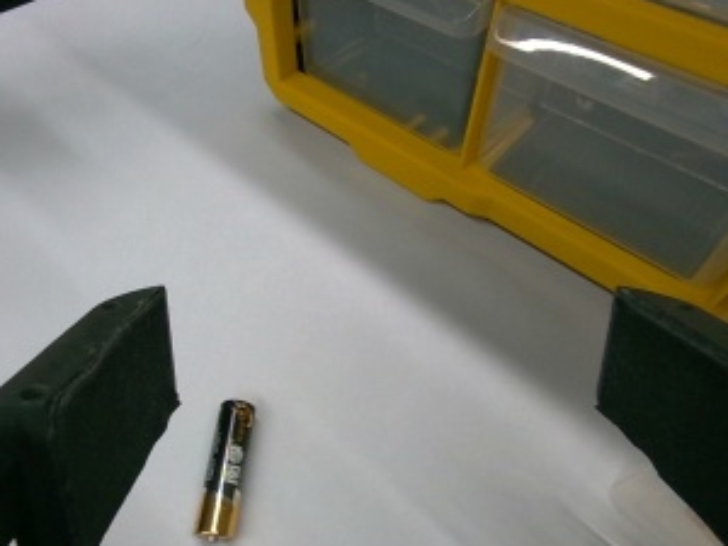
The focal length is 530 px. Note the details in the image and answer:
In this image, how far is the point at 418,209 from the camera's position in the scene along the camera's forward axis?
27.6 centimetres

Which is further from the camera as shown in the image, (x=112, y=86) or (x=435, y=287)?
(x=112, y=86)

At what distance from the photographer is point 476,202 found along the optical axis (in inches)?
10.03

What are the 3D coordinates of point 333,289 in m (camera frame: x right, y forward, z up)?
(-0.014, 0.246, -0.008)

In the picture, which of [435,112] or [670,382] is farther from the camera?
[435,112]

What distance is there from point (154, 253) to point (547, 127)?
0.190 meters

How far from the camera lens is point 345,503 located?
0.191 m

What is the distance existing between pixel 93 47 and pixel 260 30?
0.532ft

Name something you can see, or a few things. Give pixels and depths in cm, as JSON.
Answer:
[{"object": "battery", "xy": [226, 469], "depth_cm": 18.5}]

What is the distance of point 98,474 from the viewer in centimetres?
6.9

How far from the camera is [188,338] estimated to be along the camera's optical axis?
0.754ft

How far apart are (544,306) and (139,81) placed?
290mm

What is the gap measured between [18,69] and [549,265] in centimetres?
36.7

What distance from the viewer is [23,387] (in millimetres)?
64

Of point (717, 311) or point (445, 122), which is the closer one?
point (717, 311)

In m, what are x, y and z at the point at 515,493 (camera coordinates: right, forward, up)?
(0.055, 0.194, -0.081)

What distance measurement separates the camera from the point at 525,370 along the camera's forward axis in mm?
223

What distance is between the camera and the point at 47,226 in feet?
0.879
